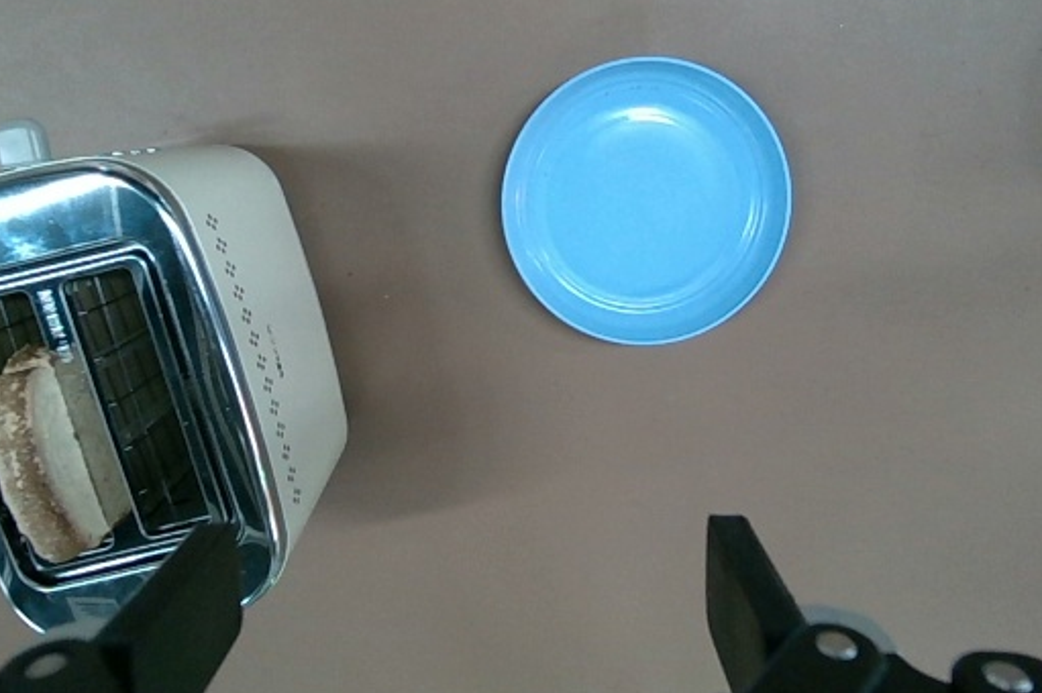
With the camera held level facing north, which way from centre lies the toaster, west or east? west
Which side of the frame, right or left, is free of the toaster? right
